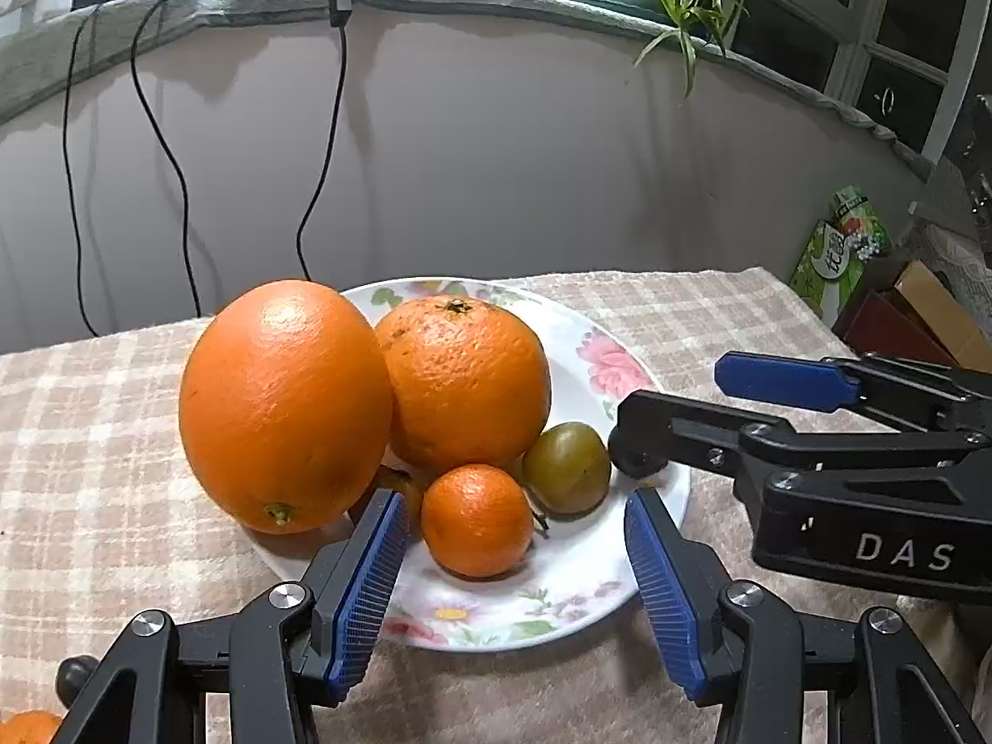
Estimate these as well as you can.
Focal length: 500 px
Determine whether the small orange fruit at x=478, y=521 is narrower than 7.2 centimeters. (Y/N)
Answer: Y
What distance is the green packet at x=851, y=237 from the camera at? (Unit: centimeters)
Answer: In camera coordinates, the green packet at x=851, y=237 has a depth of 63.3 centimeters.
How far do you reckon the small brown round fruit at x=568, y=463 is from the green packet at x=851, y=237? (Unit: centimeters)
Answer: In the real scene, the small brown round fruit at x=568, y=463 and the green packet at x=851, y=237 are separated by 72.7 centimeters, point to point.
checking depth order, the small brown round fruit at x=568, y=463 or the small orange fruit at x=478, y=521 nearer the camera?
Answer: In the depth comparison of the small brown round fruit at x=568, y=463 and the small orange fruit at x=478, y=521, the closer one is the small orange fruit.
